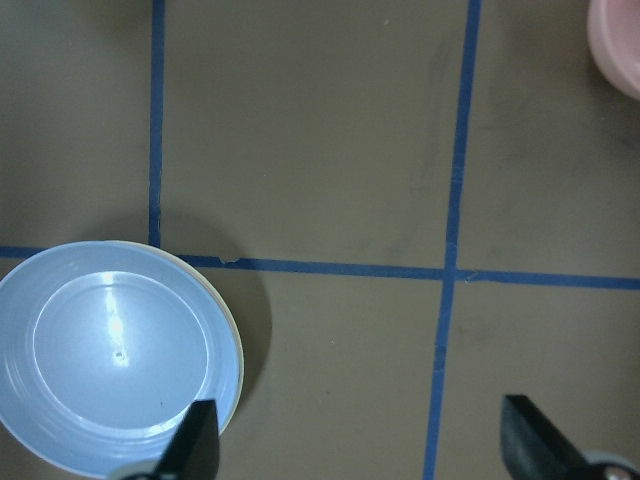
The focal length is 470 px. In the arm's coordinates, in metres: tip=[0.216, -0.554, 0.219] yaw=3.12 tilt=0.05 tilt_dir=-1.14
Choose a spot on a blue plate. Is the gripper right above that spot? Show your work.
Blue plate: pixel (118, 335)
Spot straight below the gripper: (343, 291)
Offset right in the image ≈ -0.190 m
Offset up in the image ≈ -0.032 m
Image right, in the arm's axes = (cos(yaw), sin(yaw)) = (cos(3.12), sin(3.12)) = (-1.000, 0.022)
Image up, in the arm's axes = (-sin(yaw), cos(yaw)) = (-0.022, -1.000)
Move = offset right · image right + offset up · image up = -0.190 · (-1.000, 0.022) + (-0.032) · (-0.022, -1.000) = (0.191, 0.028) m
New position = tip + move = (0.216, -0.554) + (0.191, 0.028) = (0.407, -0.526) m
Distance to move = √(0.191² + 0.028²) = 0.193 m
Lined up (within 0.02 m)? 0.193 ≥ 0.02, so no
